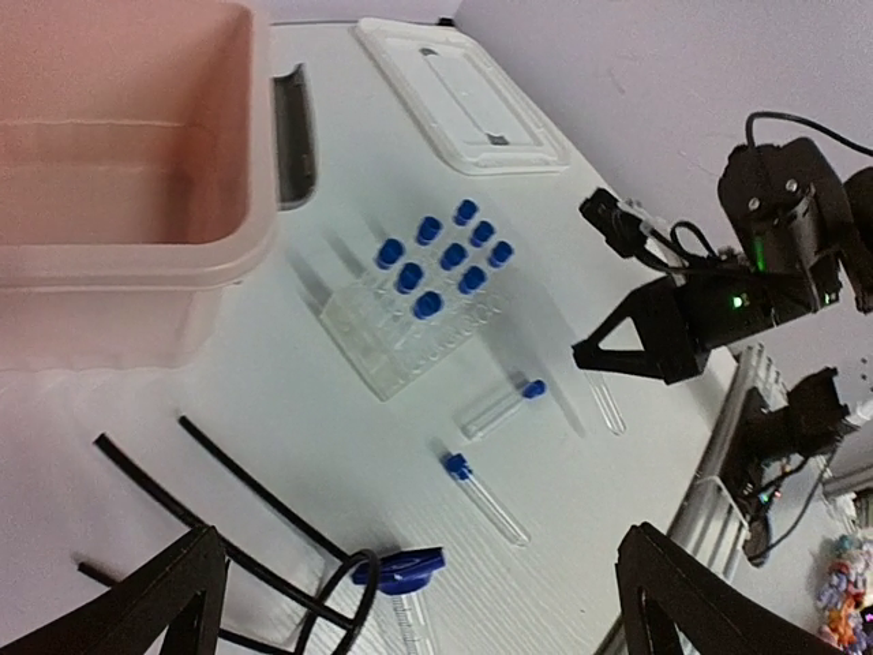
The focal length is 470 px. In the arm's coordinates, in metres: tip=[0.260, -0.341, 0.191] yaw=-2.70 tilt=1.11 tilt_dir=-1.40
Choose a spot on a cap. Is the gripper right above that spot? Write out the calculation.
Cap: pixel (483, 231)
Going straight down, the gripper lands at: (270, 573)
Error right in the picture ≈ 0.088 m
Error up in the picture ≈ 0.213 m
Picture right, in the arm's axes = (cos(yaw), sin(yaw)) = (cos(-2.70), sin(-2.70)) = (-0.904, -0.427)
Picture up, in the arm's axes = (-sin(yaw), cos(yaw)) = (0.427, -0.904)
Move = error right · picture right + error up · picture up = 0.088 · (-0.904, -0.427) + 0.213 · (0.427, -0.904) = (0.011, -0.230) m
New position = tip + move = (0.260, -0.341) + (0.011, -0.230) = (0.271, -0.571) m
Length of the move = √(0.011² + (-0.230)²) = 0.230 m
Lined up (within 0.02 m)? 0.230 ≥ 0.02, so no
